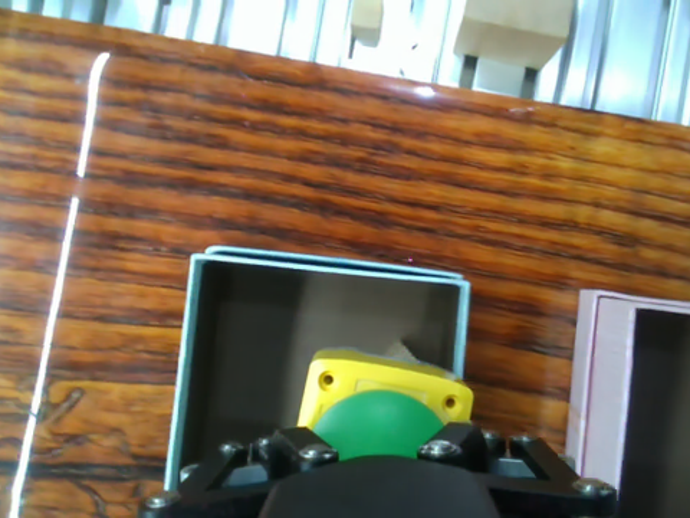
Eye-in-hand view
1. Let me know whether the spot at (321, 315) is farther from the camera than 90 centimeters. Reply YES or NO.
NO
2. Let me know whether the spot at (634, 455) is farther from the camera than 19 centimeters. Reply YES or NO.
YES
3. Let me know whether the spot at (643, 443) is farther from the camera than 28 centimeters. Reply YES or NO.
YES
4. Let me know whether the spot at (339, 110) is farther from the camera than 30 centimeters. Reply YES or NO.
YES
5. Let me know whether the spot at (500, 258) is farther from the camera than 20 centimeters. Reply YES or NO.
YES
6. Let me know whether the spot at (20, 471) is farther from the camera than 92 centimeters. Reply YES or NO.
NO
